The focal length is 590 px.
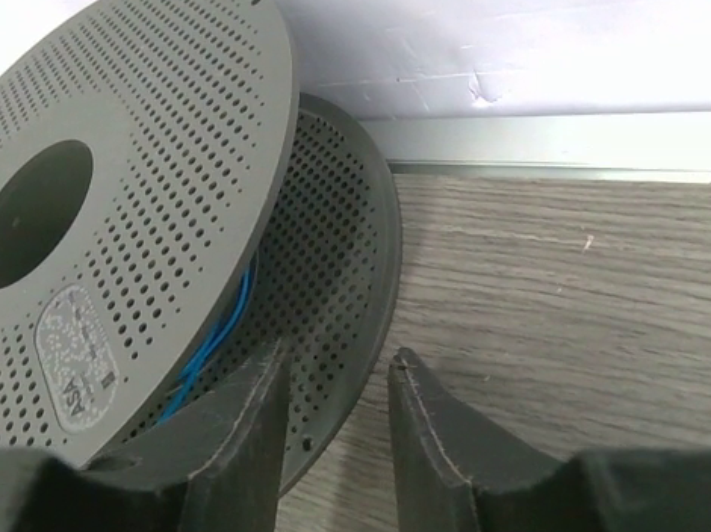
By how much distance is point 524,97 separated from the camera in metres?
0.202

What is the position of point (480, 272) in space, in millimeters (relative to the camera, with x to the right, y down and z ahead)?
(36, 2, 172)

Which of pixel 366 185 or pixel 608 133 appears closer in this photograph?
pixel 608 133

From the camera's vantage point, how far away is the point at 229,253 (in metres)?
0.131

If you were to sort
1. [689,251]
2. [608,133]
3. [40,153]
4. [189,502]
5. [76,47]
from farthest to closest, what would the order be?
[76,47] → [40,153] → [608,133] → [689,251] → [189,502]

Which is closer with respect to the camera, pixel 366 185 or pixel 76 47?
pixel 366 185

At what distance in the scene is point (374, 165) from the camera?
0.205m

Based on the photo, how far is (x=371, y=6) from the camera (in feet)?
0.648

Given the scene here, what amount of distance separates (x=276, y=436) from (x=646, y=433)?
83 millimetres

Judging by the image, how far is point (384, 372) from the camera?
0.171 meters

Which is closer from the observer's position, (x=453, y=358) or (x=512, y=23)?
(x=453, y=358)

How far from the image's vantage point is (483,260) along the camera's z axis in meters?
0.173

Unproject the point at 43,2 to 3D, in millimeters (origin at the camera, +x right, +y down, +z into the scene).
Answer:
(-139, -117, 263)

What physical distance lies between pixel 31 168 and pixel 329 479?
0.147 m

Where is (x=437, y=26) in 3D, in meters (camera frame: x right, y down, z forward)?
(0.027, -0.078, 0.195)

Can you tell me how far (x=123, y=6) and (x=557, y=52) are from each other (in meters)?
0.155

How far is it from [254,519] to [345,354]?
79 millimetres

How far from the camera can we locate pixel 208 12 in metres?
0.185

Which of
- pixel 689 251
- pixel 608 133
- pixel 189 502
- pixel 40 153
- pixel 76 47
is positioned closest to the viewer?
pixel 189 502

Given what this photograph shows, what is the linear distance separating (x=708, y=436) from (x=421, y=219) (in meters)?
0.099

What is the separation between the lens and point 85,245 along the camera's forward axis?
0.159 m

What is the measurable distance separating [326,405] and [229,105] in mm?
88

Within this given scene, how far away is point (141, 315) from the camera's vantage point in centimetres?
13.5
